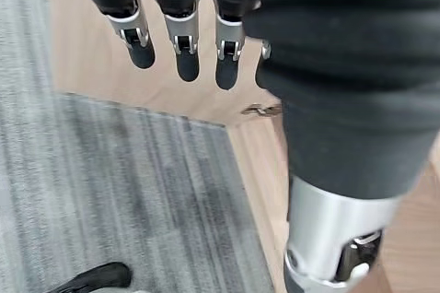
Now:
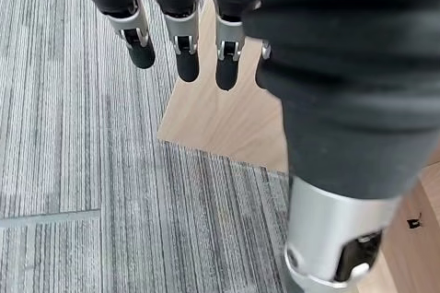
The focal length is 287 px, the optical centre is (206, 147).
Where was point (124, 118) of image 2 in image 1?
[13, 66]
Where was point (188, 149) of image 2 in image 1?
[98, 101]
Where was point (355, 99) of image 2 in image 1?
on the gripper
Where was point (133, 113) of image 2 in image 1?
[25, 60]
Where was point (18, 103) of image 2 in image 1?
out of view
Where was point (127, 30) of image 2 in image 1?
on the gripper
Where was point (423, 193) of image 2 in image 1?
hidden
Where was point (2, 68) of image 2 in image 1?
out of view
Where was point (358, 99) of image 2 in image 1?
on the gripper
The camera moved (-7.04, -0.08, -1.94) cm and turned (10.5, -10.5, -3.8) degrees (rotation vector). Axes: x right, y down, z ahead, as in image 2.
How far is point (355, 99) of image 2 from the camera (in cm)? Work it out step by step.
Same point in image 1: it moves with the camera, so can't triangulate
Depth by eye ≈ 5.1 cm
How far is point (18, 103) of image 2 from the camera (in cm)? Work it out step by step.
Same point in image 1: out of view, so can't triangulate
Depth by eye ≈ 62.3 cm
